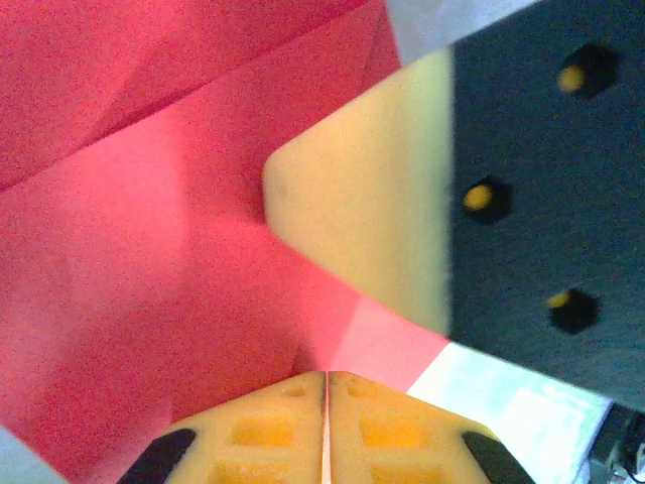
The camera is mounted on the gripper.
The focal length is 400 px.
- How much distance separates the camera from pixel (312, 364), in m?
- 0.092 m.
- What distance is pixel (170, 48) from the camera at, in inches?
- Looks like 2.4 in.
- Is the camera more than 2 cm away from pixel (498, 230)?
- Yes
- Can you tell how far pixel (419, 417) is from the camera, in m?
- It's 0.069 m away.
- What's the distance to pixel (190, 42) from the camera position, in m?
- Approximately 0.064 m.
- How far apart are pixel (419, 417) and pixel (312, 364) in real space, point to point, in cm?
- They're about 3.0 cm apart.
